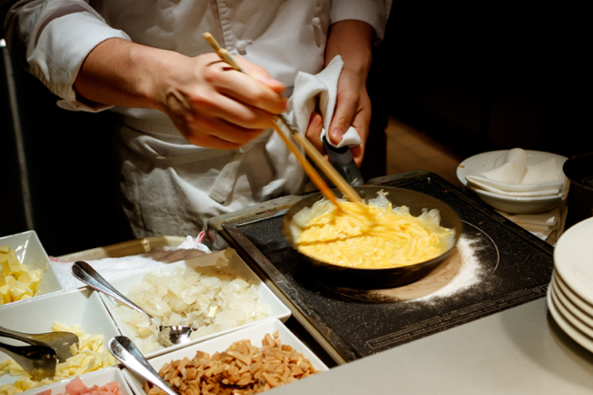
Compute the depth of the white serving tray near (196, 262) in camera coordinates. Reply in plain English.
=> It's about 1038 millimeters away.
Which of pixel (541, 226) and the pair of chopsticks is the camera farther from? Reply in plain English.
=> Pixel (541, 226) sits farther back.
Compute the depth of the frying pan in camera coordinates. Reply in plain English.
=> I'd say 904 millimeters.
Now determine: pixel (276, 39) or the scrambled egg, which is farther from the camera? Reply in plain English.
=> Probably pixel (276, 39).
